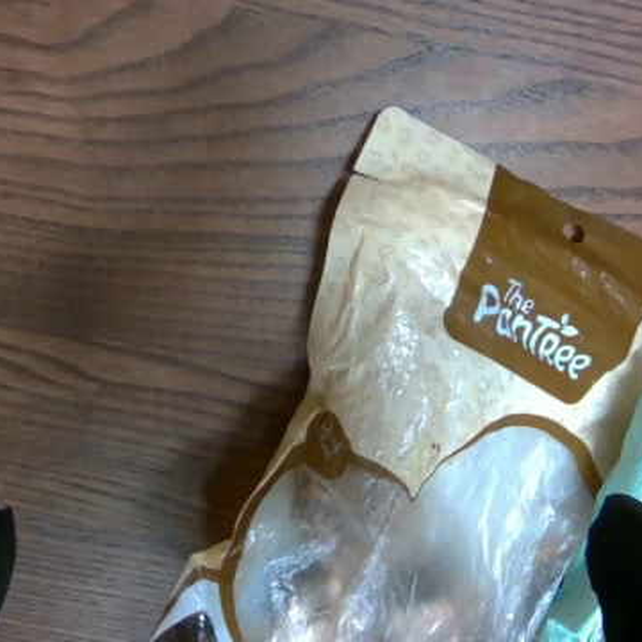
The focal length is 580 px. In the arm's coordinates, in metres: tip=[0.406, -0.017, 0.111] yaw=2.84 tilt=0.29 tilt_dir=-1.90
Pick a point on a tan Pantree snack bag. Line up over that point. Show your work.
Tan Pantree snack bag: at (505, 314)
Going straight down, the gripper lands at: (274, 362)
Gap right in the image: about 0.073 m
Gap up in the image: about 0.023 m
Image right, in the arm's axes = (cos(yaw), sin(yaw)) = (cos(2.84), sin(2.84)) = (-0.955, 0.297)
Image up, in the arm's axes = (-sin(yaw), cos(yaw)) = (-0.297, -0.955)
Move = gap right * image right + gap up * image up = 0.073 * (-0.955, 0.297) + 0.023 * (-0.297, -0.955) = (-0.077, 0.000) m
New position = tip + move = (0.406, -0.017) + (-0.077, 0.000) = (0.329, -0.017) m
Length of the move = sqrt((-0.077)^2 + 0.000^2) = 0.077 m
Lined up before moving (within 0.02 m)? 0.077 >= 0.02, so no
